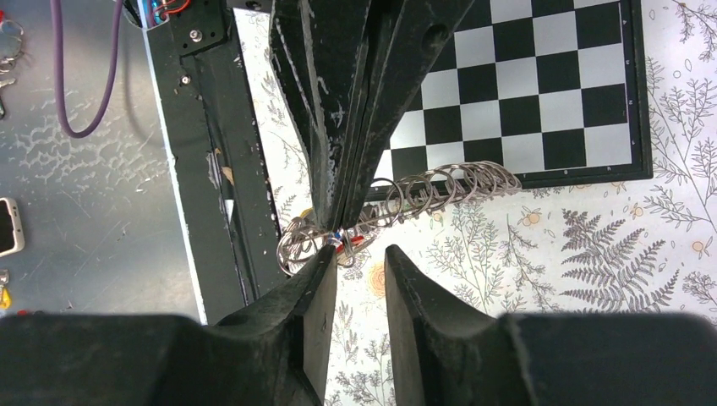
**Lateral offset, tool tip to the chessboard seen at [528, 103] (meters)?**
right: 0.156 meters

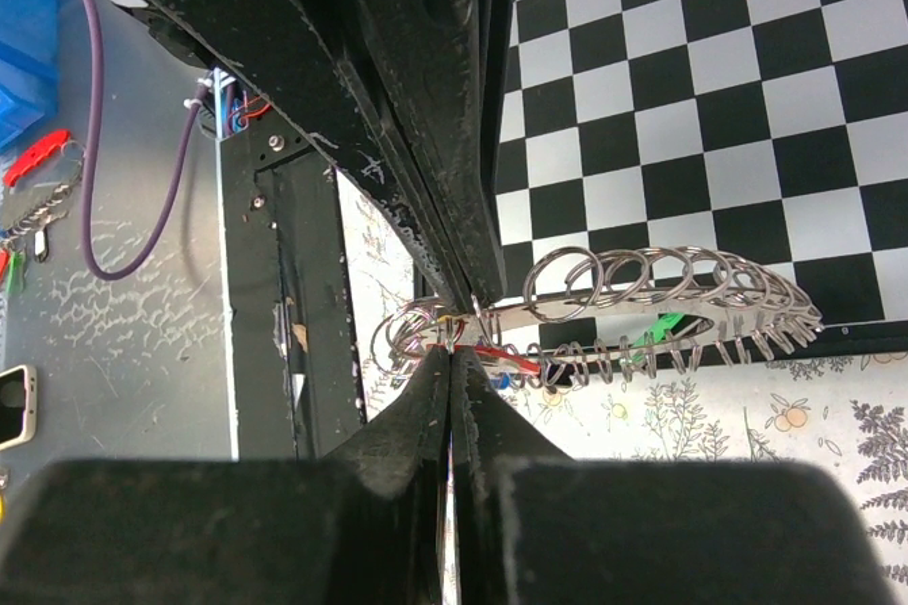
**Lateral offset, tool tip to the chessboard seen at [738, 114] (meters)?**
right: 0.163 meters

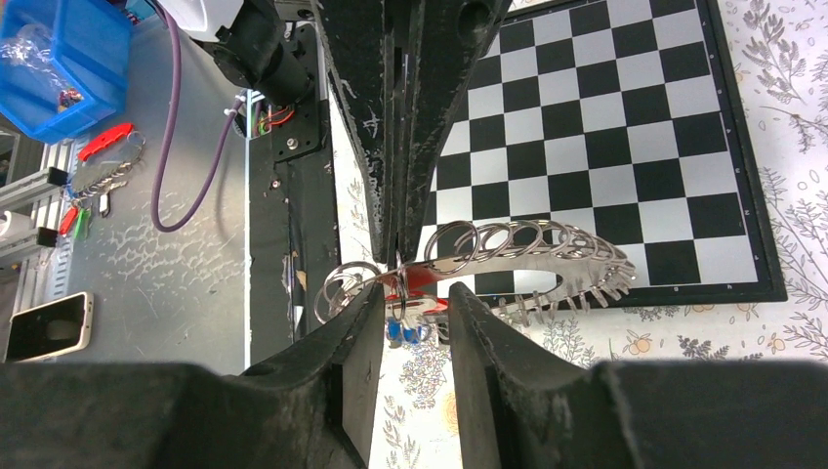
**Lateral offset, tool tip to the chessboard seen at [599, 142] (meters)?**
right: 0.163 meters

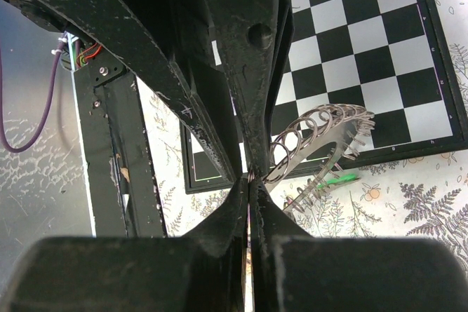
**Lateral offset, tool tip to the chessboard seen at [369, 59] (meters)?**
right: 0.127 meters

